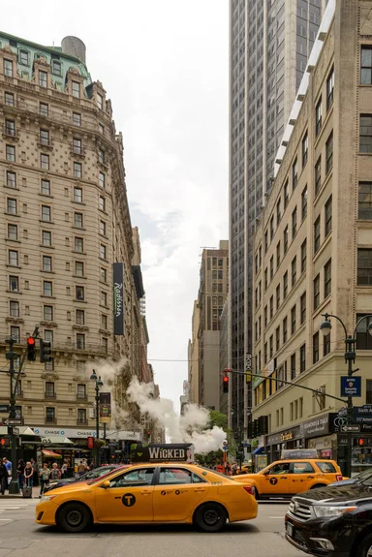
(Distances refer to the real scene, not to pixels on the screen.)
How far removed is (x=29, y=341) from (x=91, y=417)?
131ft

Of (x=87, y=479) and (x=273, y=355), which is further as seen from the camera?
(x=273, y=355)

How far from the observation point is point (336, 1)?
110ft

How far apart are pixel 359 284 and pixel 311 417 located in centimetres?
982

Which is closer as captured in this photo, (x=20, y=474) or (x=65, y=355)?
(x=20, y=474)

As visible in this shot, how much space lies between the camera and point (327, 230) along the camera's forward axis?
3454 cm

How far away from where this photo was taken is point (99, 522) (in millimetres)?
12077

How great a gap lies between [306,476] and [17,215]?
47.7 meters

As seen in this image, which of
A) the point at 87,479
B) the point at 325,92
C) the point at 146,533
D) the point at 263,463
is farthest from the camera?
the point at 263,463

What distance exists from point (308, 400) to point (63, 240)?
3544cm

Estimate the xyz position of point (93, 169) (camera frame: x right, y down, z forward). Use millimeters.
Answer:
(-10665, -12621, 67095)

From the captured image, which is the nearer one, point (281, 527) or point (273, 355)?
point (281, 527)

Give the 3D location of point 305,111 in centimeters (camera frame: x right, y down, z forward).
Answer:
(853, -1188, 4147)

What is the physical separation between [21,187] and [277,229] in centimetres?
2751

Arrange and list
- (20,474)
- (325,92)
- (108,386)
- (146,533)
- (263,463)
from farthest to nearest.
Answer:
(108,386)
(263,463)
(325,92)
(20,474)
(146,533)

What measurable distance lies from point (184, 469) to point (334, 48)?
28354 mm

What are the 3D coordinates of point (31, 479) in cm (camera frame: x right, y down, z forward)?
(-789, 1024, 2984)

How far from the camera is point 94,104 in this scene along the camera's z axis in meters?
67.5

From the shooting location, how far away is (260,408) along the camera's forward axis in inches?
2407

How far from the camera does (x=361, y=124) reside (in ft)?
107

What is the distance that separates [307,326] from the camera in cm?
3837

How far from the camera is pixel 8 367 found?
5885 centimetres

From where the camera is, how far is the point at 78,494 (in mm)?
11995
